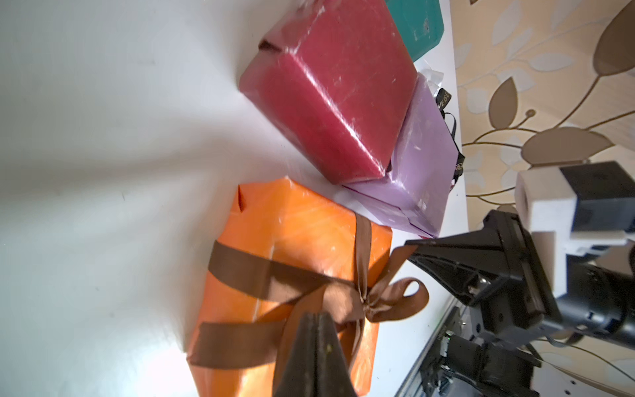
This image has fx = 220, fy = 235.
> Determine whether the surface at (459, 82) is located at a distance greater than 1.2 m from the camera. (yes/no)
No.
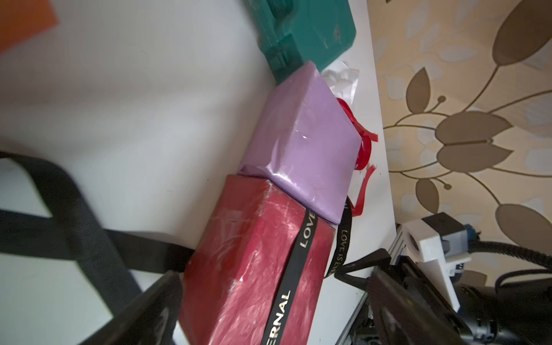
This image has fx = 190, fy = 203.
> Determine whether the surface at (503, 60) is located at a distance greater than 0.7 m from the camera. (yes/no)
No.
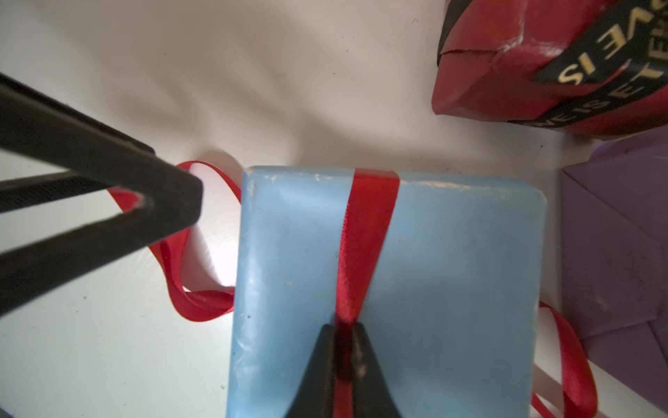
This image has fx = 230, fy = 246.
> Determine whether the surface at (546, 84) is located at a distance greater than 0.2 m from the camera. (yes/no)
No.
